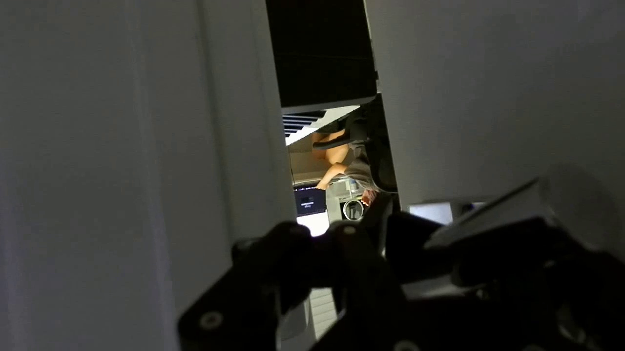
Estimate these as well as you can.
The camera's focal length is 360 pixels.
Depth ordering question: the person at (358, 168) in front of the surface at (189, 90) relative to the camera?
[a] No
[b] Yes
a

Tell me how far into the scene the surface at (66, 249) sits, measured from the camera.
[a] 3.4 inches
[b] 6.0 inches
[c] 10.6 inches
b

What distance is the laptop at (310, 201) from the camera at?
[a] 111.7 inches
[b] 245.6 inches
a

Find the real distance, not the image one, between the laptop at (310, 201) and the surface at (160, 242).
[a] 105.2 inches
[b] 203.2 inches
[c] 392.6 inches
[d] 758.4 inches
a

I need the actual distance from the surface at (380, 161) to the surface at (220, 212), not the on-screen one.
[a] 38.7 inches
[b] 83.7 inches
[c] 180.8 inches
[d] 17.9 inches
b

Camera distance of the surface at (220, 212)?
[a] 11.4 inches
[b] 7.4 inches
b

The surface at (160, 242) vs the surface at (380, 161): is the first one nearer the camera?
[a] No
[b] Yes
b

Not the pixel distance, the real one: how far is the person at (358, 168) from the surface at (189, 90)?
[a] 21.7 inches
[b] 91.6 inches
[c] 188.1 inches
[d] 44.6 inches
b

